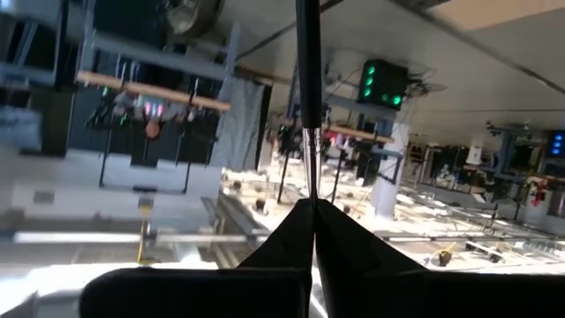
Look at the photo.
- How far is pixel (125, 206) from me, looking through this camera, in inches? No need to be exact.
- ~156 inches
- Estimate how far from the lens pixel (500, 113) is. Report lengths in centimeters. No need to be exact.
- ~417 centimeters
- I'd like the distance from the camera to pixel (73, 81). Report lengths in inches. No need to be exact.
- ~104 inches
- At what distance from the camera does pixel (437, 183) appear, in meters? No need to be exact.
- ~5.63 meters
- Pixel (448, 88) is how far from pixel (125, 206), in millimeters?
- ~4544 millimeters
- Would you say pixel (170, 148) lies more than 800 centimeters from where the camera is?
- No
